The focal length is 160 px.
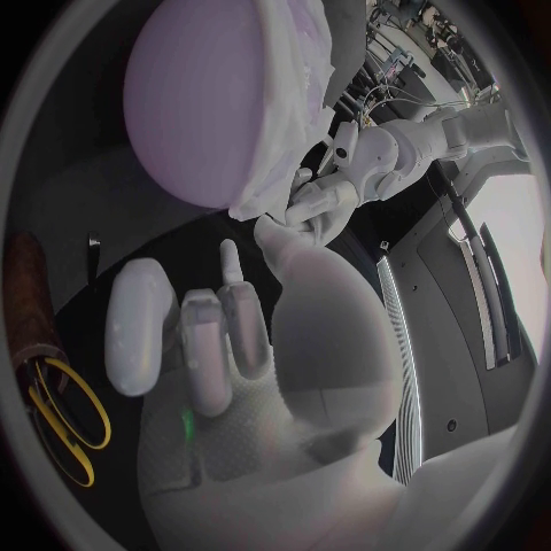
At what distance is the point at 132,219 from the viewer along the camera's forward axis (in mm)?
163

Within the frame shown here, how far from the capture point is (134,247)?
7.55 inches
